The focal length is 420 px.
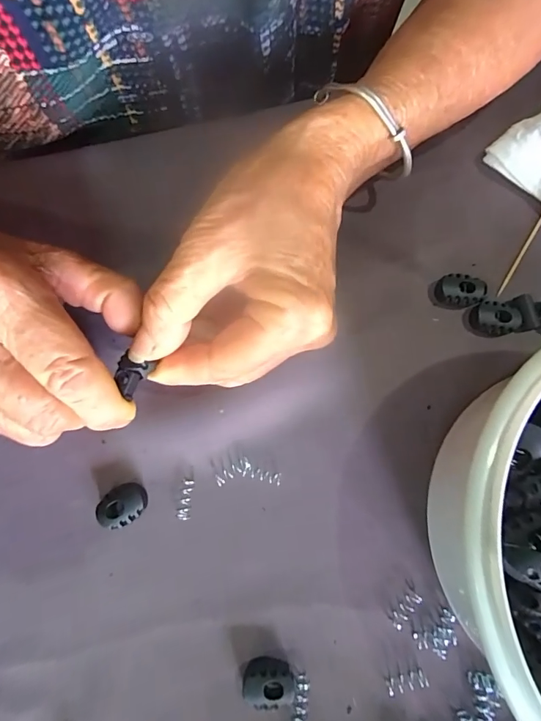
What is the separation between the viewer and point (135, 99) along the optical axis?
237mm

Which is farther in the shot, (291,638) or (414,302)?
(414,302)

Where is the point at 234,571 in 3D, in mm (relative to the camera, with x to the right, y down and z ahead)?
(-17, 97, 193)

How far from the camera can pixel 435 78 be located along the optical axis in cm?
18.5

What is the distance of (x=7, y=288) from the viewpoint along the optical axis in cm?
14.0

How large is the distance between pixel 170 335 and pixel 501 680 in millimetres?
155

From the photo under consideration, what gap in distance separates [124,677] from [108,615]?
0.084ft

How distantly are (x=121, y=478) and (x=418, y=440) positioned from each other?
0.144m

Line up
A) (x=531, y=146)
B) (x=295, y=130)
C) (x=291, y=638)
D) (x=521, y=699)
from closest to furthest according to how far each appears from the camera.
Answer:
(x=521, y=699), (x=295, y=130), (x=291, y=638), (x=531, y=146)

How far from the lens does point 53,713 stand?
0.178 metres

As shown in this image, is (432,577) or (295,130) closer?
(295,130)

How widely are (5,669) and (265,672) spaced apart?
113 millimetres

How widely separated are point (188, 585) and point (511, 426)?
152 mm

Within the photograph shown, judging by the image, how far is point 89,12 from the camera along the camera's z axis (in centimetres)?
17.9

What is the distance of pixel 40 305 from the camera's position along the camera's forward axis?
0.146 meters

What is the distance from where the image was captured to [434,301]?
221mm

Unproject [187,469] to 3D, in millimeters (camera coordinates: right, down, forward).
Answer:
(-40, 52, 201)

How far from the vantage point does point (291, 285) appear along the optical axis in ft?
0.497

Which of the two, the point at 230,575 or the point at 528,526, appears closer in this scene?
the point at 528,526

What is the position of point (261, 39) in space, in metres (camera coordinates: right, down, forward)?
(-0.004, -0.152, 0.198)

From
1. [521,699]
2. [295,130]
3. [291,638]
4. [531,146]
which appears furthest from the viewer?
[531,146]

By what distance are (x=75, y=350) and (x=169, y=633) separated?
13.2cm

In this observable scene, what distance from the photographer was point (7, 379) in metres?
0.146
